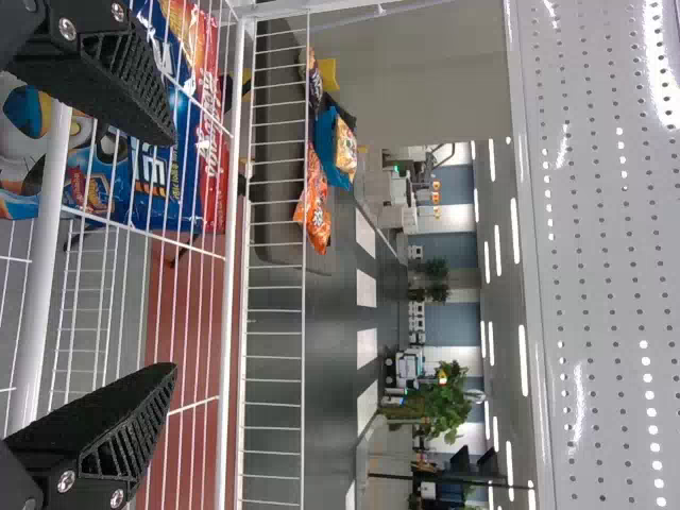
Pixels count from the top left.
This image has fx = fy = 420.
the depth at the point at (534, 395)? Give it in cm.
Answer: 42.3 centimeters
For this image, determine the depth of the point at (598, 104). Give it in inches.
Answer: 17.9 inches
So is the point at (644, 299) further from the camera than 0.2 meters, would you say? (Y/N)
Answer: Y
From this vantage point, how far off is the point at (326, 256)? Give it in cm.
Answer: 165.3 centimeters
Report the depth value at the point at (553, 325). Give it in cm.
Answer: 43.2 centimeters
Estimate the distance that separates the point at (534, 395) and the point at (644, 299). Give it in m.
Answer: 0.147 meters
